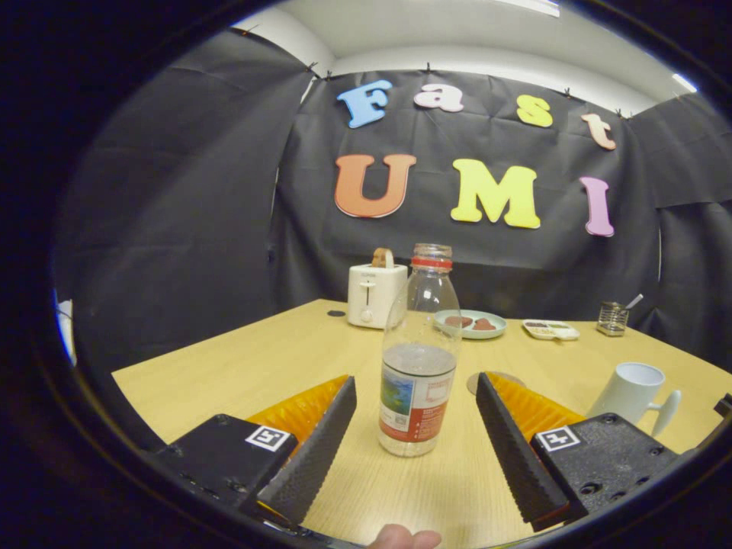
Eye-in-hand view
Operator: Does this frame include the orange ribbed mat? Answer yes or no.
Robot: no
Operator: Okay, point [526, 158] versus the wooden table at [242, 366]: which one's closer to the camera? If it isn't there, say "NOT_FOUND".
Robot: wooden table at [242, 366]
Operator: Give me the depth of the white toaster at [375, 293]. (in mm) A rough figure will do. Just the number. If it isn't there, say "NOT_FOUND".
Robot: 584
